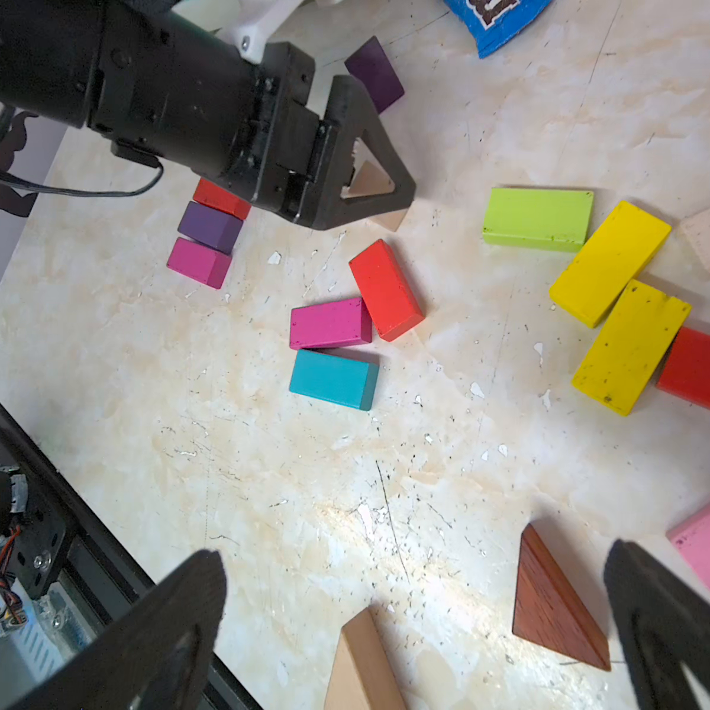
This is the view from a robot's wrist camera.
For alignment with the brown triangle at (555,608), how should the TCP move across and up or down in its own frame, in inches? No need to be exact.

3 in right; 4 in down.

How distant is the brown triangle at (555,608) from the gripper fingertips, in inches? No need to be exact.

Roughly 5 in.

